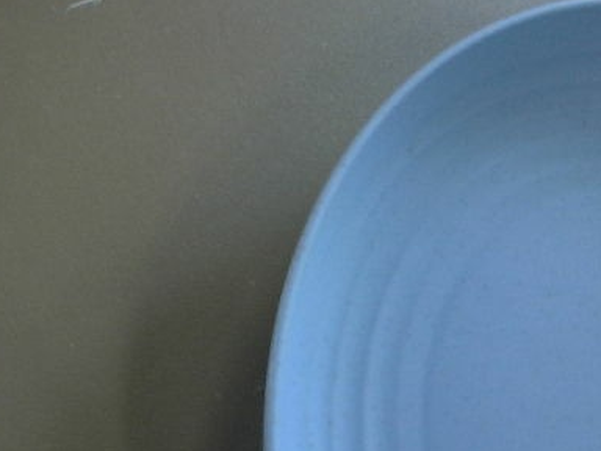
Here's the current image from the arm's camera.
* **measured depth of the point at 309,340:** 16.6 centimeters
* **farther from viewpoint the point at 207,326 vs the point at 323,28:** the point at 323,28
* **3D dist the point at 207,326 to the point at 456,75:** 8.7 centimeters
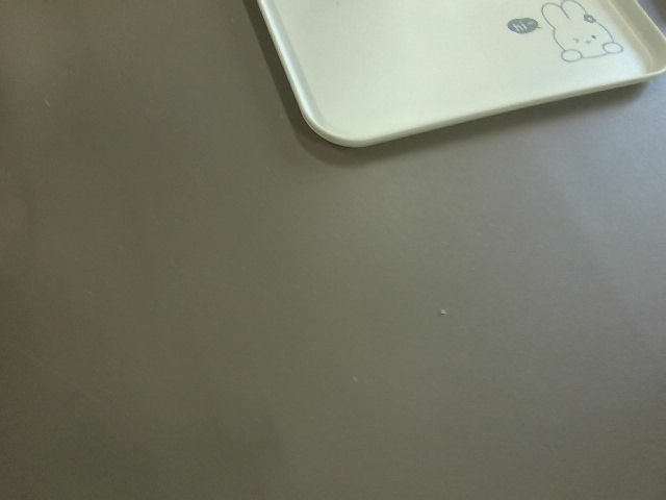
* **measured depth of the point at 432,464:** 26.1 centimeters
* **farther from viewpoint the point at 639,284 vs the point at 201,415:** the point at 639,284
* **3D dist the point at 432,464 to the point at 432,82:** 26.6 centimeters
